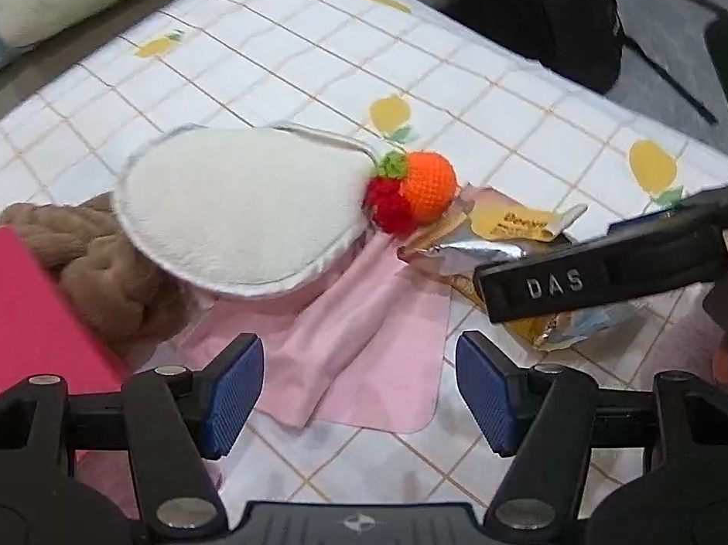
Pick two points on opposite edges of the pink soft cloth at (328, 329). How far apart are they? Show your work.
Real span ≈ 12.6 cm
Edge pixels: (198, 323), (445, 336)
Span in the image = √((445 − 198)² + (336 − 323)²) = 247 px
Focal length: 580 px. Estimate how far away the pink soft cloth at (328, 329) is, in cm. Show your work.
Depth = focal length × real span / span in the image = 580 × 12.6 / 247 = 29.6 cm
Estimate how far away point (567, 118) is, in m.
0.382
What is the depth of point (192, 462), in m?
0.070
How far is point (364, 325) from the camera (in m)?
0.284
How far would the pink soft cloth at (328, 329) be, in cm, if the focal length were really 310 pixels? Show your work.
Depth = focal length × real span / span in the image = 310 × 12.6 / 247 = 15.8 cm
